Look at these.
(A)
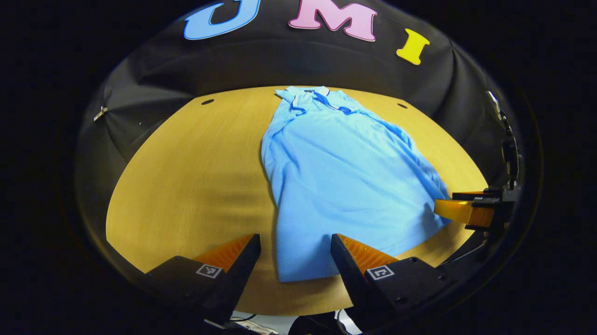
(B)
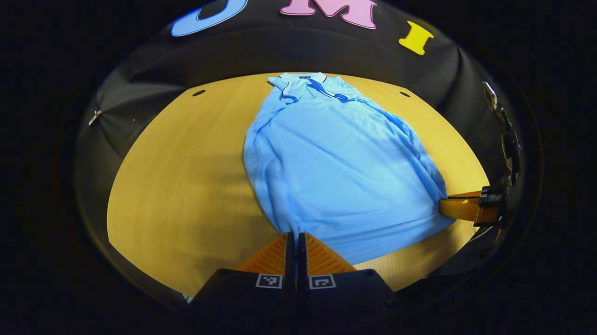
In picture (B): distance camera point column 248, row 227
about 5.9 inches
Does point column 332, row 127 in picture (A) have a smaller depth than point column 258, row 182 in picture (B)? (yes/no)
no
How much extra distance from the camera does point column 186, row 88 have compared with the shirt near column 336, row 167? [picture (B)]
about 8.5 inches
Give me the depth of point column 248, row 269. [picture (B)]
about 3.0 inches
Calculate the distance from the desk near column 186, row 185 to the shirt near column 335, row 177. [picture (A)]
about 9.0 inches
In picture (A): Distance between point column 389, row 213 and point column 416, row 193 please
about 3.0 inches
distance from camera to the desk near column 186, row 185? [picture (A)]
about 7.3 inches
